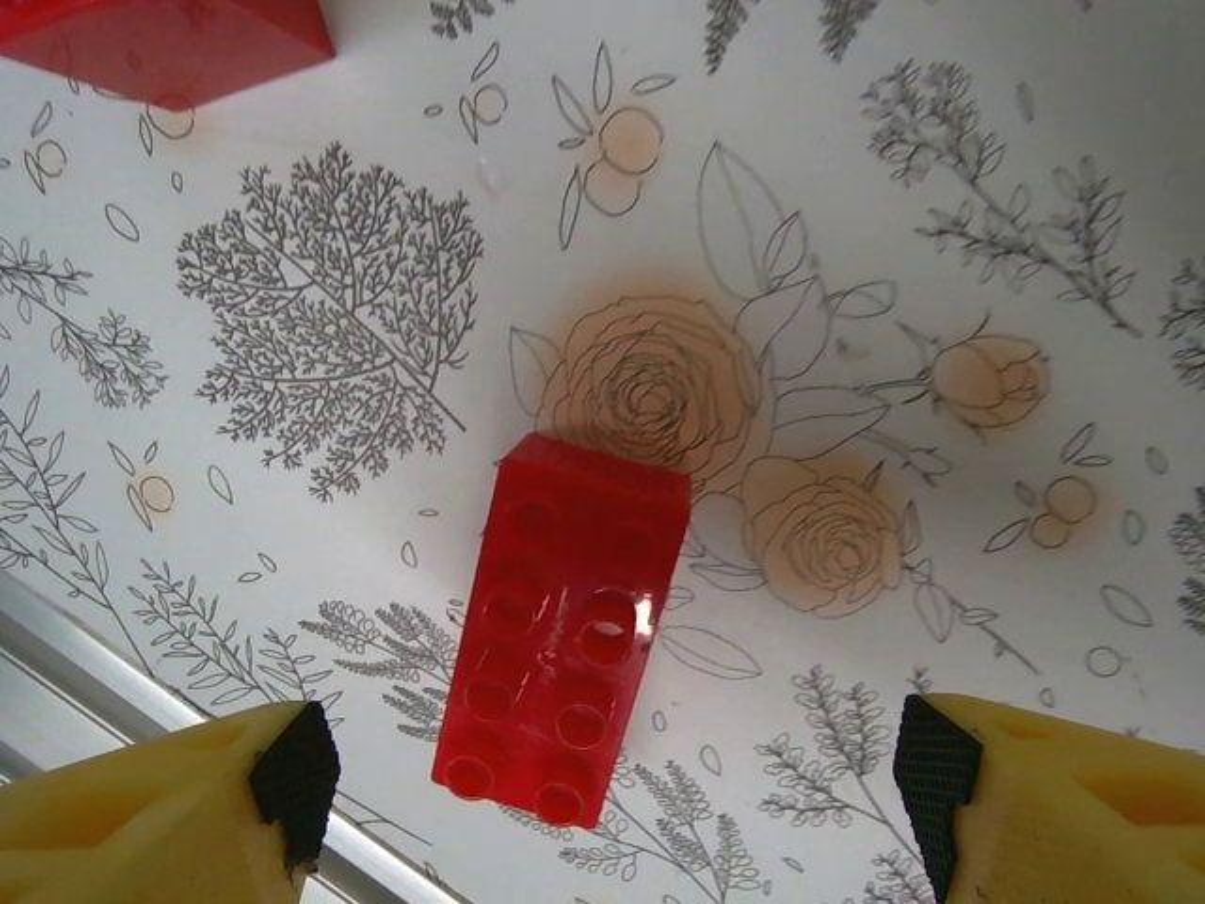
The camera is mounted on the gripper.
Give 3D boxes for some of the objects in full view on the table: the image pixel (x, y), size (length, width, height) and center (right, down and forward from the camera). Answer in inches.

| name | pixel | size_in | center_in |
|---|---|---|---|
| red toy brick | [580, 550] | [2.5, 1.2, 0.9] | [-0.3, 1.2, 5.2] |

